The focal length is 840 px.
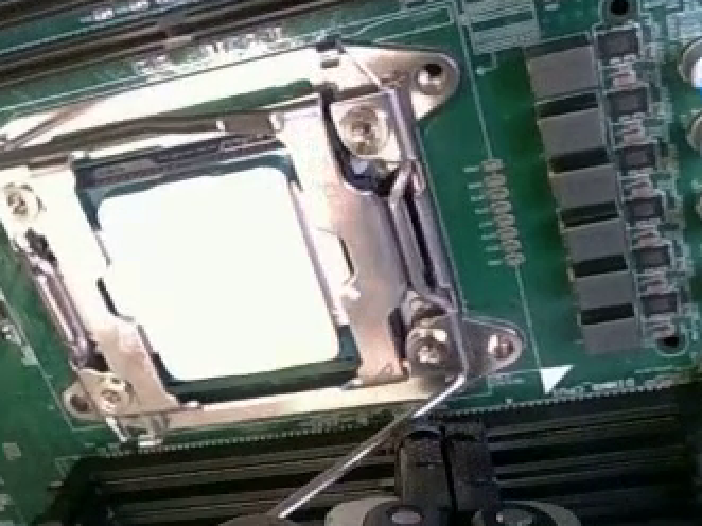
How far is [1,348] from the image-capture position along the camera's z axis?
0.191 m

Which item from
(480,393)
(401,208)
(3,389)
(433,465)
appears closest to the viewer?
(433,465)

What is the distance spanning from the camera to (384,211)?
0.492 feet

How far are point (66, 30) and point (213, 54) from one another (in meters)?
0.027

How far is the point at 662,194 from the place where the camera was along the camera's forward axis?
5.78 inches

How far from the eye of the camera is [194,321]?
16.8 centimetres

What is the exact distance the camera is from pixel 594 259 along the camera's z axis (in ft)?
0.496

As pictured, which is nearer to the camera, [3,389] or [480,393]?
[480,393]

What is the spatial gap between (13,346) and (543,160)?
0.123m

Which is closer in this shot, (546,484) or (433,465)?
(433,465)

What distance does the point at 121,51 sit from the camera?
0.483 feet

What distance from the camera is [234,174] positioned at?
0.495 feet

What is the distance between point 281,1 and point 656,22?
0.062 meters

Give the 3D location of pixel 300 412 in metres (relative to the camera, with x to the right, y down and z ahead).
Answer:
(-0.011, 0.032, 0.184)

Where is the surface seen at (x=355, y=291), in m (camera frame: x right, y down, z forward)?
(0.001, 0.005, 0.158)

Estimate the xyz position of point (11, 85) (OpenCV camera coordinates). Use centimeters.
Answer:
(-6.3, -3.3, 15.5)

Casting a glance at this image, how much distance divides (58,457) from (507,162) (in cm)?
13.0

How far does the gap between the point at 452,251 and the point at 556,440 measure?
0.047m

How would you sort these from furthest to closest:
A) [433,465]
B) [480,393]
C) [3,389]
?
1. [3,389]
2. [480,393]
3. [433,465]

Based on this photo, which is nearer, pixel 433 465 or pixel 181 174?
pixel 433 465

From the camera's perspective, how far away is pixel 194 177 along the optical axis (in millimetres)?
153

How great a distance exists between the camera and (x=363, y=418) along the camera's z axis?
0.601 feet

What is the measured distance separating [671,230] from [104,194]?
0.105 meters
